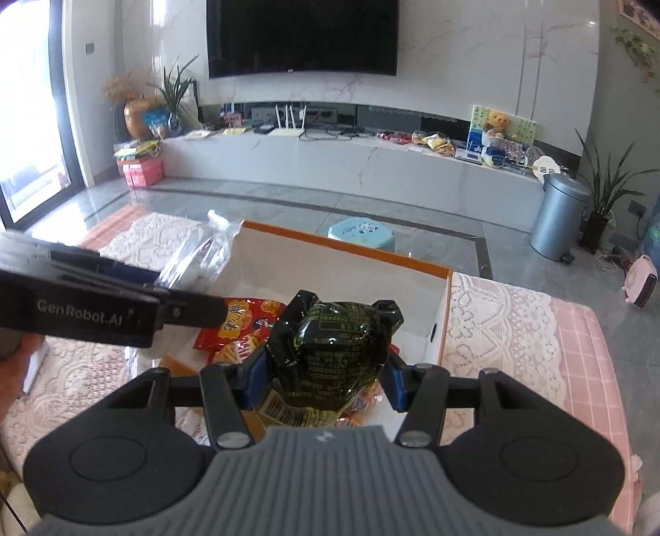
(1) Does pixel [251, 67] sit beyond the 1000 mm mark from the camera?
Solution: Yes
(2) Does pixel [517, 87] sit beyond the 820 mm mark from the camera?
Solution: Yes
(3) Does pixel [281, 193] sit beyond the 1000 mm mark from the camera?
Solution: Yes
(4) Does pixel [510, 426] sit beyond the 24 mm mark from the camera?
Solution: Yes
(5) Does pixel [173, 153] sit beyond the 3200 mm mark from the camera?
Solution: No
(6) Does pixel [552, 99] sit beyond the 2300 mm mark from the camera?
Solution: No
